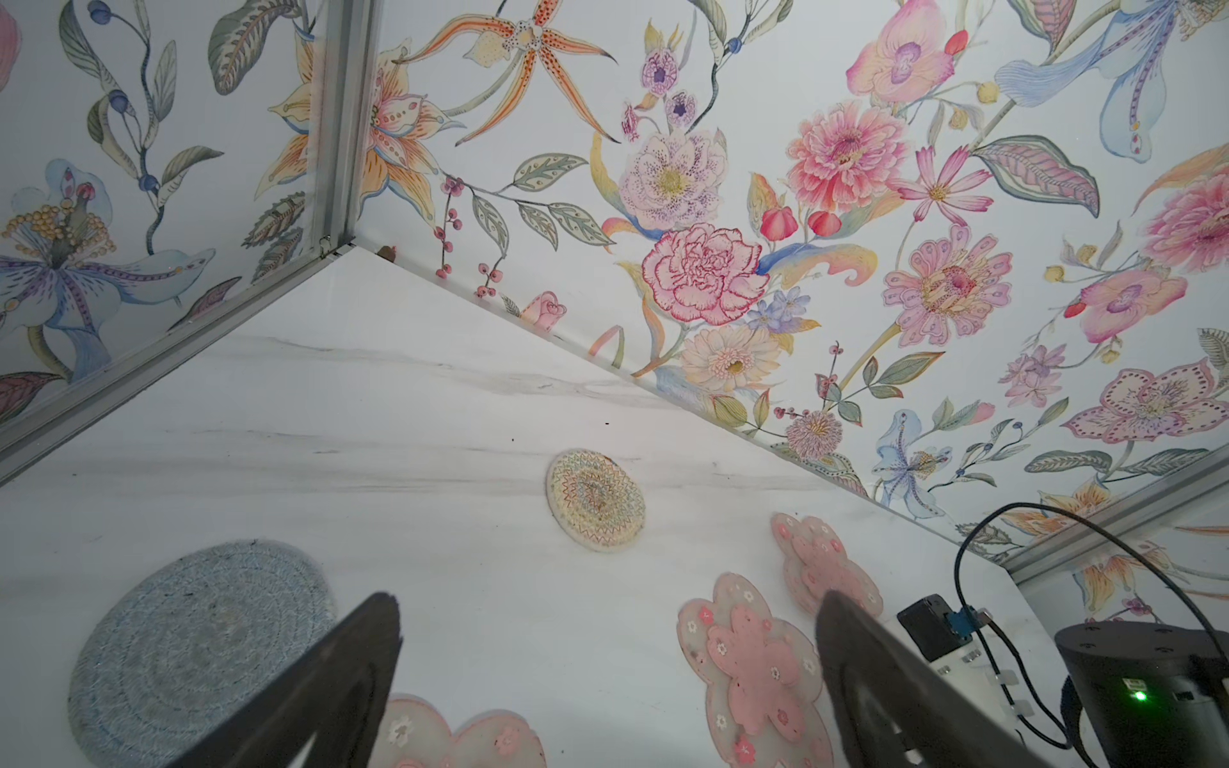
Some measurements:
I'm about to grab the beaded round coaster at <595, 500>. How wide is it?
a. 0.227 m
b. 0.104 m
b. 0.104 m
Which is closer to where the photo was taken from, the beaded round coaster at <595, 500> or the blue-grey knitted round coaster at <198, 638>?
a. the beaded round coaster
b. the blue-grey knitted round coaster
b. the blue-grey knitted round coaster
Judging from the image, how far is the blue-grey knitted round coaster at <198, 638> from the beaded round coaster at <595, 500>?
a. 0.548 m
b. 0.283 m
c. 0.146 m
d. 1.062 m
b. 0.283 m
